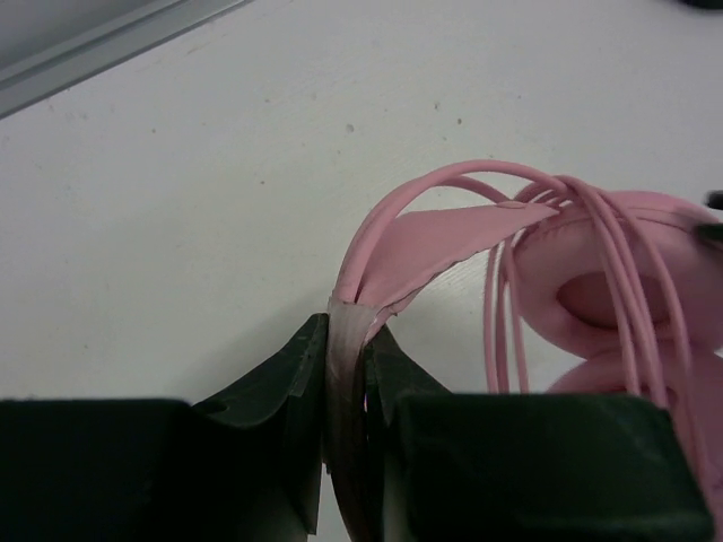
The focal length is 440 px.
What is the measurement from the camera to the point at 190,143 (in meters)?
0.401

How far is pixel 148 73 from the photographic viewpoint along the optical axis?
1.338 feet

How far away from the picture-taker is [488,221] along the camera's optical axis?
0.161 m

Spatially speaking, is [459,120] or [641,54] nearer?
[459,120]

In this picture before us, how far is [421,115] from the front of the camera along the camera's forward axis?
0.429 meters

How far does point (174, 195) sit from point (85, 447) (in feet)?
1.308

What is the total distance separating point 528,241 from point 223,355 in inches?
10.68

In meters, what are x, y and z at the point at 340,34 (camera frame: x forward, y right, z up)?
(0.434, -0.024, 0.240)

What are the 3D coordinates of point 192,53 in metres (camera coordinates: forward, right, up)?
(0.415, -0.163, 0.212)

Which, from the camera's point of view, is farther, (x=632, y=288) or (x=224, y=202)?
(x=224, y=202)

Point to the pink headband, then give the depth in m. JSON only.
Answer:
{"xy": [435, 242], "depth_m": 0.153}

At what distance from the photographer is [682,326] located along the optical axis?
19.3 centimetres

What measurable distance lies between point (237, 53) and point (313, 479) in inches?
16.78

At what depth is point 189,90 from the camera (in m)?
0.409

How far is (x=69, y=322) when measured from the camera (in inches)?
14.42

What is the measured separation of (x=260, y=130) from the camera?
1.345ft

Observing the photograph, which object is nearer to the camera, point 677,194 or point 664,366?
point 664,366

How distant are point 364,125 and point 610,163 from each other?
0.827 feet
